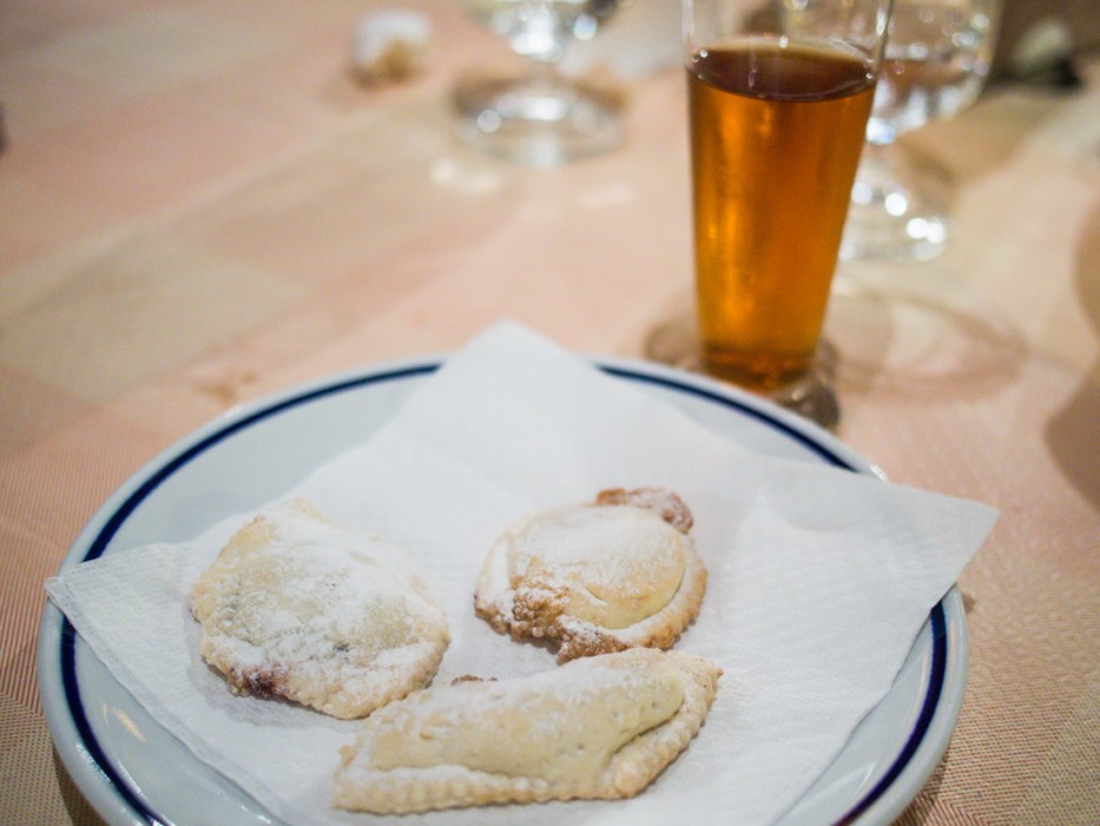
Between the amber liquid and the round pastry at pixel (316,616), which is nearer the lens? round pastry
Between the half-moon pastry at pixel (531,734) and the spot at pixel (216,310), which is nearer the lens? half-moon pastry at pixel (531,734)
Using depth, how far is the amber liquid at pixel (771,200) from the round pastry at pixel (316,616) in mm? 175
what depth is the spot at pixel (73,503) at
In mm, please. 414
